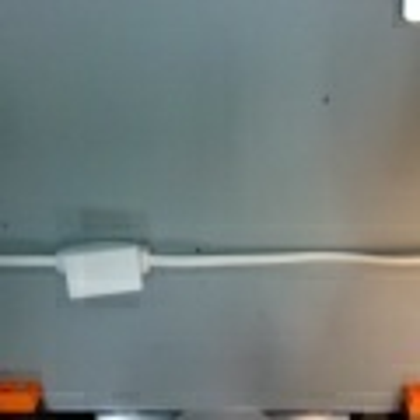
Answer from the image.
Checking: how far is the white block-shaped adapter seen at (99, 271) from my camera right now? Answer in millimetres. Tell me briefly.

That's 325 millimeters.

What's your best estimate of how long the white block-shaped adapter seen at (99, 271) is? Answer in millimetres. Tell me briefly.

About 56 millimeters, I think.

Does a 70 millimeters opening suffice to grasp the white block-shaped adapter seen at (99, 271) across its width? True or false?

true

